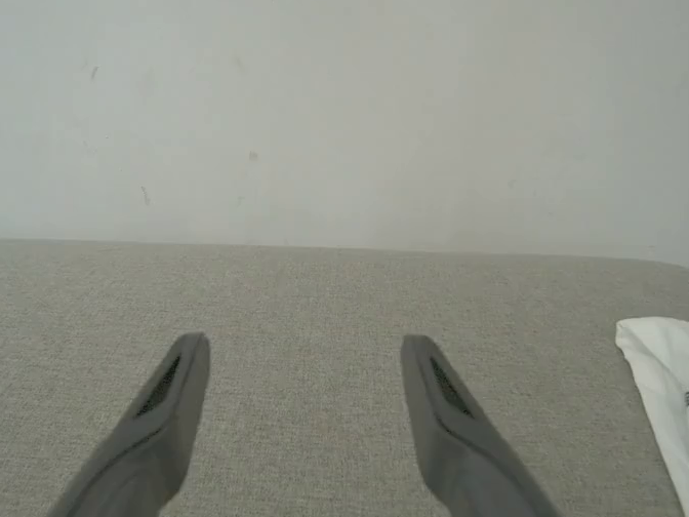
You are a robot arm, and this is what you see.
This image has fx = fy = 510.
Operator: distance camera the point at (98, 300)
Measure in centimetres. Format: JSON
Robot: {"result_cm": 31.4}
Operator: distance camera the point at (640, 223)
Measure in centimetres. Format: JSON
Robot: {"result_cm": 55.8}
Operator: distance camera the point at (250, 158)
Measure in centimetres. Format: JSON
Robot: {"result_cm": 52.9}
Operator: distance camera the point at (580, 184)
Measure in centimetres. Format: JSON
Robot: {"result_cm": 53.9}
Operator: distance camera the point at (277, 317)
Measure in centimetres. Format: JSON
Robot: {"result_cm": 30.6}
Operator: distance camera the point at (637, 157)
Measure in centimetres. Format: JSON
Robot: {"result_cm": 52.5}
